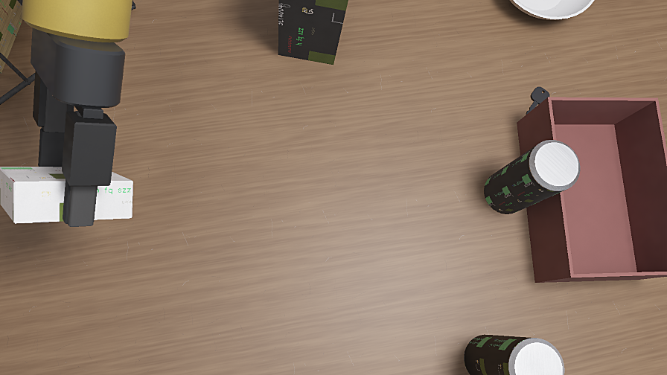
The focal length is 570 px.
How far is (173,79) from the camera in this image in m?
0.68

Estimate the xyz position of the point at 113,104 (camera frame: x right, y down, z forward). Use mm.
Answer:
(-134, -51, 345)

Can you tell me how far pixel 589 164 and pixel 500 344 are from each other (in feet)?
0.93

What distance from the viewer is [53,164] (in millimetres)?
432

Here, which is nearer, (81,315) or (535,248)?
(81,315)

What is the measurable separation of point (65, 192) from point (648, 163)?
2.018 feet

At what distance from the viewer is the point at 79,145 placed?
1.083 ft

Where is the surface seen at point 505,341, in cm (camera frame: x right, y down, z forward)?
(16.8, 15.0, 55.3)

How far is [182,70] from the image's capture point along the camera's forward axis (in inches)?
26.91

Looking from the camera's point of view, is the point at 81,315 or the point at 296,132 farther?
the point at 296,132

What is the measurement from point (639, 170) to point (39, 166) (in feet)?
2.09

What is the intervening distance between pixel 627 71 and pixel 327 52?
0.40m

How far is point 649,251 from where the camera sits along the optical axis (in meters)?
0.66

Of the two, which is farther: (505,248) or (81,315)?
(505,248)

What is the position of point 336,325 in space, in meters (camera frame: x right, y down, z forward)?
(0.004, 0.155, 0.633)

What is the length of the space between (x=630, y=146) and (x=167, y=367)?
0.60 m

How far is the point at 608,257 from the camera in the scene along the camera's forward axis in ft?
2.23

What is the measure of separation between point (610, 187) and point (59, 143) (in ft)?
2.02

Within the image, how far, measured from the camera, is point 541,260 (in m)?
0.65

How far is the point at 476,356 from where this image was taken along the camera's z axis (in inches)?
23.55

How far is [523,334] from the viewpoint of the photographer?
0.65 m
